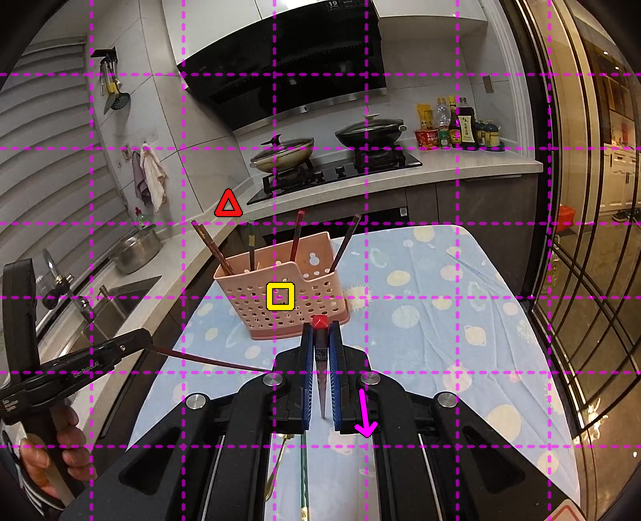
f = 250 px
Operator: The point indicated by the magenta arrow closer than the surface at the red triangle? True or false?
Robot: True.
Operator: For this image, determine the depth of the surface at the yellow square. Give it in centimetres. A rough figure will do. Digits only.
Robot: 38
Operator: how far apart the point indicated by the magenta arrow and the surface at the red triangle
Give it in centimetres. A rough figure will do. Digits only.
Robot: 117
